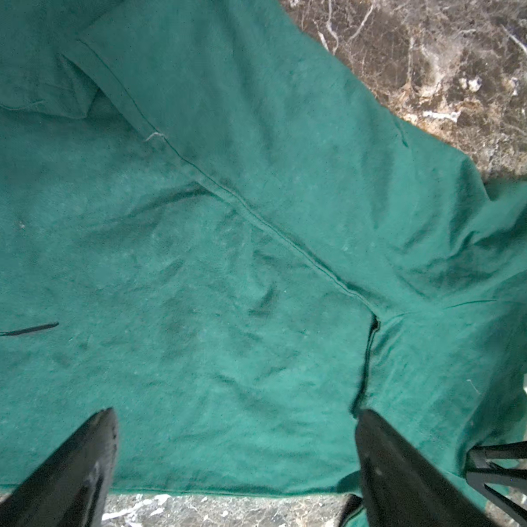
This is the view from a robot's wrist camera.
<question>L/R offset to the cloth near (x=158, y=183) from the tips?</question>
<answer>left by 48 mm</answer>
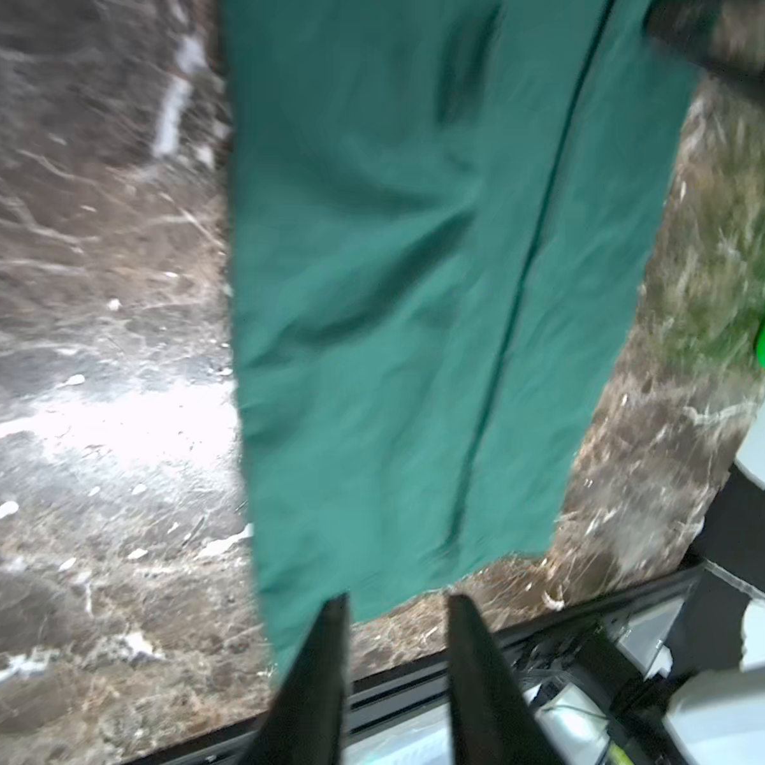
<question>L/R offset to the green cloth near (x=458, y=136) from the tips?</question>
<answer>right by 30 mm</answer>
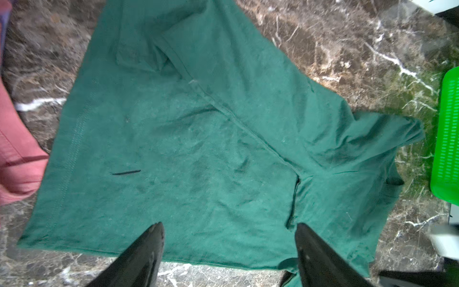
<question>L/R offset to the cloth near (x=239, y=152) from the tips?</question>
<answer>right by 23 mm</answer>
